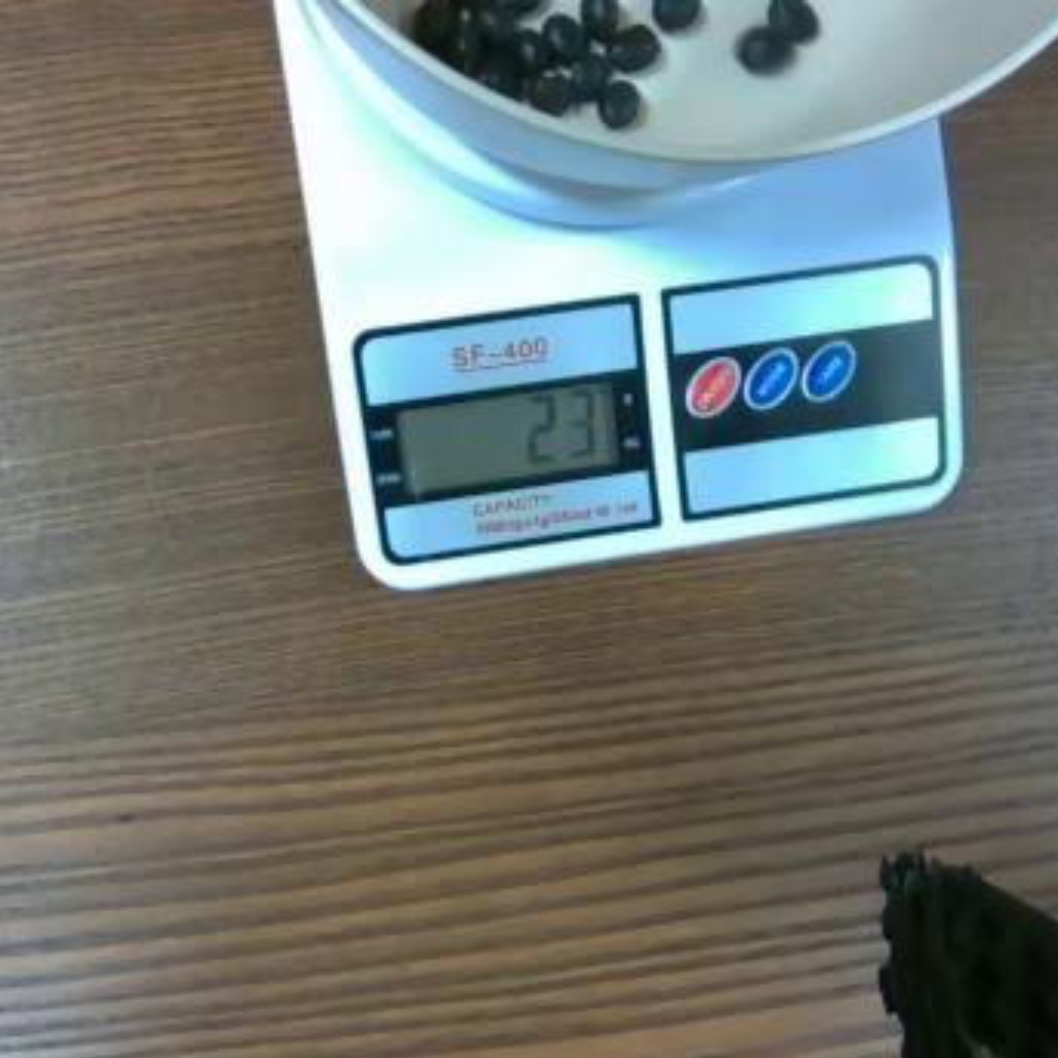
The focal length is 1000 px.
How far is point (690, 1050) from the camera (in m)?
0.27
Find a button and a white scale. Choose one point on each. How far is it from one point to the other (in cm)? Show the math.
Button: at (831, 364), depth ≈ 23.9 cm
White scale: at (647, 382), depth ≈ 23.7 cm
Difference across the image ≈ 4.5 cm
Depth difference = 23.9 - 23.7 = 0.2 cm
Straight-line distance = √(difference across the image² + depth difference²) = √(4.5² + 0.2²) = 4.5 cm
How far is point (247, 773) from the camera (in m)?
0.26
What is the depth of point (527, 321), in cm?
23.2
